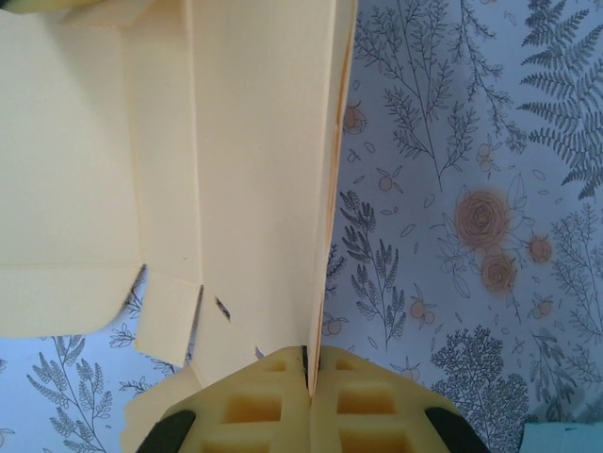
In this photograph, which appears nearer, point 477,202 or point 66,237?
point 66,237

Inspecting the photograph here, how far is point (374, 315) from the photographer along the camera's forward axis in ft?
0.808

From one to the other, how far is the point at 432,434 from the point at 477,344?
24.2 centimetres

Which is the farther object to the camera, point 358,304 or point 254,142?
point 358,304

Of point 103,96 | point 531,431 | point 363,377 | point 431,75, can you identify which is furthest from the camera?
point 531,431

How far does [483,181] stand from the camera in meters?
0.256

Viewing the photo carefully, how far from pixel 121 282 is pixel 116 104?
0.096 metres

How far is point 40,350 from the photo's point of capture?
0.668ft

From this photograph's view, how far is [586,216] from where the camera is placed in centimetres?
27.8

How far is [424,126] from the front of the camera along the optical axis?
0.798 feet

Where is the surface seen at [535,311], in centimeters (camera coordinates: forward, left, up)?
(27.5, -17.5, -6.5)

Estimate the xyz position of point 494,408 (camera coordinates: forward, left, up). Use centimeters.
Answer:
(27.4, -14.3, -13.7)

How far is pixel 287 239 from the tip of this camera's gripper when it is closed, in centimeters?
3.7

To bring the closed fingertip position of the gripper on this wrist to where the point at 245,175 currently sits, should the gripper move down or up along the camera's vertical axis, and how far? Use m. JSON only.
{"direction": "up", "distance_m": 0.054}

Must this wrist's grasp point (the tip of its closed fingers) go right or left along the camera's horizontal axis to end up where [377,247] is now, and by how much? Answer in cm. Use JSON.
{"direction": "right", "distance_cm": 4.7}

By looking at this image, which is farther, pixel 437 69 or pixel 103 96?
pixel 437 69

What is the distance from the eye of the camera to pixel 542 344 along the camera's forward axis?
279mm

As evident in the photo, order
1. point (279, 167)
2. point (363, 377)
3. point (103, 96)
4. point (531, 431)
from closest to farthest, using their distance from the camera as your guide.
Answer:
point (363, 377)
point (279, 167)
point (103, 96)
point (531, 431)

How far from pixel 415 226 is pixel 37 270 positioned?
0.742 ft

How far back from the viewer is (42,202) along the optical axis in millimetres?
190

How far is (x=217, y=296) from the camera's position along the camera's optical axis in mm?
175

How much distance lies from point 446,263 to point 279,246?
0.176 metres

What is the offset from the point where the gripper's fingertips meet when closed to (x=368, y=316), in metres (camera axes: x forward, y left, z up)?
(0.152, -0.042, -0.025)

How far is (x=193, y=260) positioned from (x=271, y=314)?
0.279ft

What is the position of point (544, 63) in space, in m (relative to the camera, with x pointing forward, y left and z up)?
(0.259, -0.171, 0.116)

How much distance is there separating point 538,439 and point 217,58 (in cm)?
34.1

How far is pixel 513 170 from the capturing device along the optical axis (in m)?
0.261
